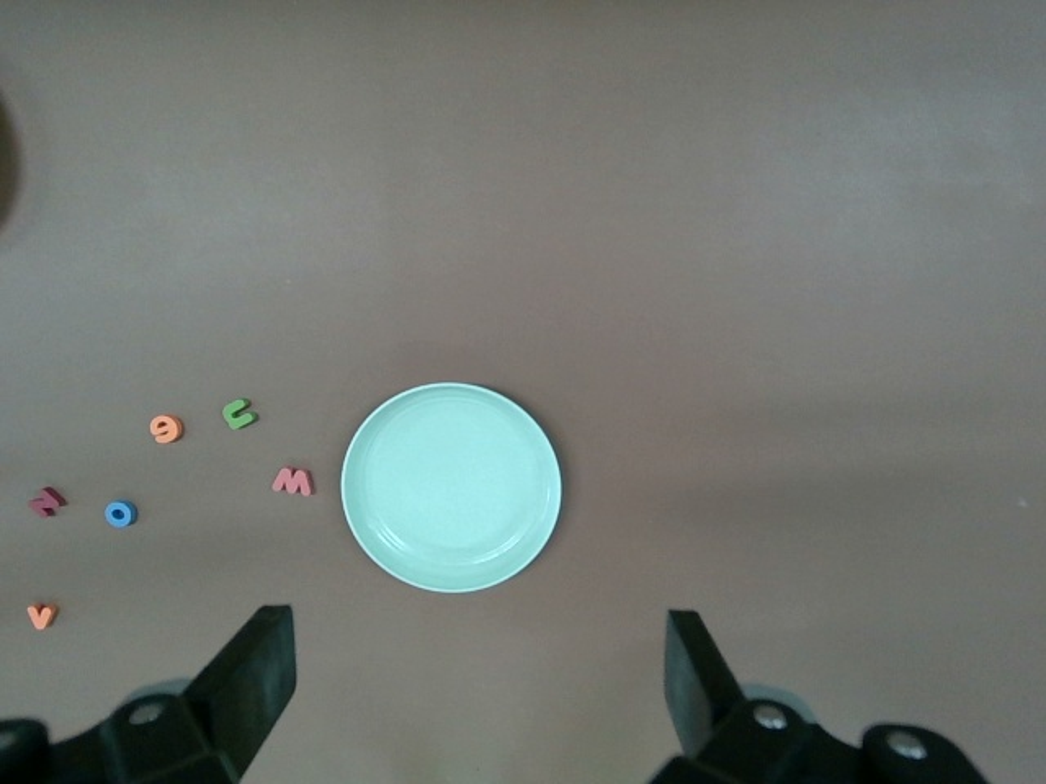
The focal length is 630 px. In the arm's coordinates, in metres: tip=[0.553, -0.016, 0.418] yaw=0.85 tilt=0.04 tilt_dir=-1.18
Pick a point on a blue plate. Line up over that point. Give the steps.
Blue plate: pixel (451, 485)
Where the gripper would land: (518, 391)
Gap right in the image ≈ -0.062 m
Gap up in the image ≈ -0.088 m
Image right, in the arm's axes = (cos(yaw), sin(yaw)) = (cos(0.85), sin(0.85)) = (0.660, 0.751)
Image up, in the arm's axes = (-sin(yaw), cos(yaw)) = (-0.751, 0.660)
Move = gap right × image right + gap up × image up = -0.062 × (0.660, 0.751) + (-0.088) × (-0.751, 0.660) = (0.025, -0.105) m
Goal = tip + move = (0.553, -0.016) + (0.025, -0.105) = (0.578, -0.121) m
Length of the move = √(0.025² + (-0.105)²) = 0.108 m
Lined up to begin with (within 0.02 m)? 0.108 ≥ 0.02, so no
